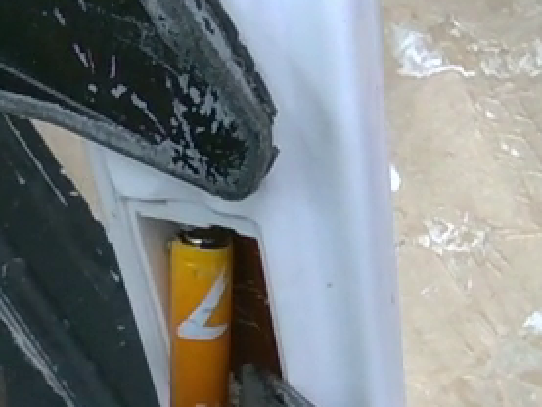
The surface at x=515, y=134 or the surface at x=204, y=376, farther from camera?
the surface at x=515, y=134
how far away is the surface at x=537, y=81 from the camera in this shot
0.323 metres
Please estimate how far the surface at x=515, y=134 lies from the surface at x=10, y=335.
0.224 metres
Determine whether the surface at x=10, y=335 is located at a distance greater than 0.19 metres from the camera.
yes
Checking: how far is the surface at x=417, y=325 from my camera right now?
0.344 metres
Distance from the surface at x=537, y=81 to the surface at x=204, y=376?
0.223 metres
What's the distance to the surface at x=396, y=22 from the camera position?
0.325 metres
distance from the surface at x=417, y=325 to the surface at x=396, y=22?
0.116 metres
